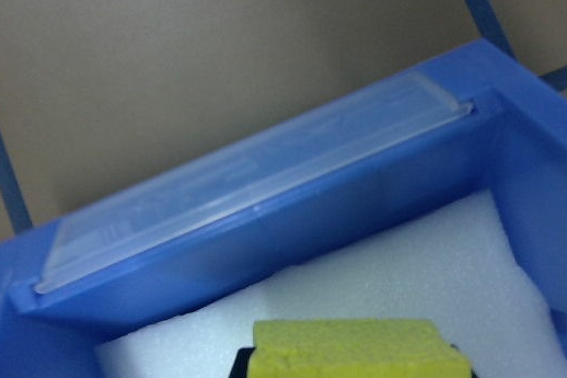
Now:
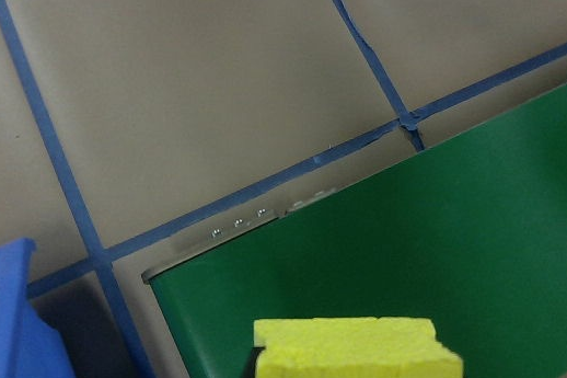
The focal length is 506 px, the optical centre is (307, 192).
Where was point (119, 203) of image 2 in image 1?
[543, 20]
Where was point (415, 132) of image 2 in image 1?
out of view
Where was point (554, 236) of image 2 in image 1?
out of view
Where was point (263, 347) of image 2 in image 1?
on the gripper
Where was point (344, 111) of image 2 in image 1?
out of view
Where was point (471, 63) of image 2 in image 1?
out of view
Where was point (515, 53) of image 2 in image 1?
out of view
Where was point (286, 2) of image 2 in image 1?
out of view
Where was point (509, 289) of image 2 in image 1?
out of view
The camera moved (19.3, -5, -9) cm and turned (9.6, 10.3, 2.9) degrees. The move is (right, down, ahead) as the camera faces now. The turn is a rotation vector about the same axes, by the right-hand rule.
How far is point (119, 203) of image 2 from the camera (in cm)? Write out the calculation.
In image 1: (543, 20)
Lens distortion: small
Corrected for the turn = (543, 20) rotated by (-9.6, -10.3, -2.9) degrees = (427, 110)
Disparity in x = 427 − 119 = 308 px
Pixels from centre = 427 − 307 = 120 px
Depth = (focal length × move right − pixels from centre × move ahead) / disparity = (506 × 19.3 − 120 × (-9)) / 308 = (9765.8 − (-1080)) / 308 = 10845.8 / 308 = 35.2 cm
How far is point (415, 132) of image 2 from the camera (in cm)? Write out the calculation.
In image 1: out of view, so can't triangulate
Depth ≈ 39.2 cm
